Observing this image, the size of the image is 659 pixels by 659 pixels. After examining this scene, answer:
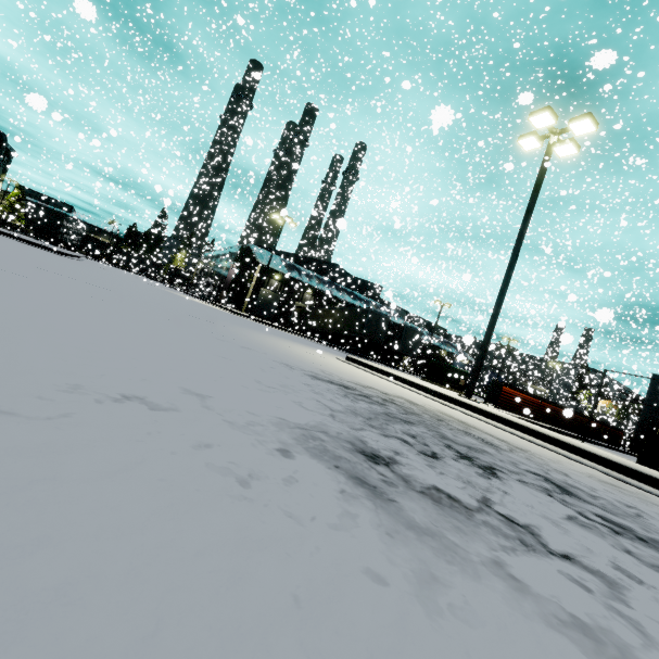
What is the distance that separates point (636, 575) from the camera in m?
1.72

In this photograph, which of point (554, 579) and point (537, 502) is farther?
point (537, 502)

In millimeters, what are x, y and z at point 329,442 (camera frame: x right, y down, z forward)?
(2, 695, 2147)

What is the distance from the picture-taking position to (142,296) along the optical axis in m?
9.99

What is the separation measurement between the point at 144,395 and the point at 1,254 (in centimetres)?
871

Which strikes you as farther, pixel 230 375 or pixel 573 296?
pixel 573 296

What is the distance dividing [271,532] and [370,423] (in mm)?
2197

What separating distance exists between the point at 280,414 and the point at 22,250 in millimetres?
15016

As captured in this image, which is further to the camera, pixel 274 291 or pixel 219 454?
pixel 274 291

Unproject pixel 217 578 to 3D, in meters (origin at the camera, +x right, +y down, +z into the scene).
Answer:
(-0.25, 0.57, 0.81)

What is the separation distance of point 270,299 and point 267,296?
0.52m

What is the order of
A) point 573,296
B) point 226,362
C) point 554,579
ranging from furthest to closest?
point 573,296
point 226,362
point 554,579

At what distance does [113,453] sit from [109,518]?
0.35 metres

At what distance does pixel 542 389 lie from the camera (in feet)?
207

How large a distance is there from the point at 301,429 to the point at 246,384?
97 centimetres

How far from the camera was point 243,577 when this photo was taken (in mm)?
835

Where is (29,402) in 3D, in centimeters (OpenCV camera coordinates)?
(-113, 28, 134)

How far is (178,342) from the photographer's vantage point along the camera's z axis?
4038 mm

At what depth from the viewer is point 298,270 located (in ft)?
137

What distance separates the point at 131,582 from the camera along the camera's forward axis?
0.72m

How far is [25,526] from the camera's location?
30.4 inches

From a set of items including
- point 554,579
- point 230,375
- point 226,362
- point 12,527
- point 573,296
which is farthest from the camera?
point 573,296

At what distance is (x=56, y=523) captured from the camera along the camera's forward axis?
0.81m
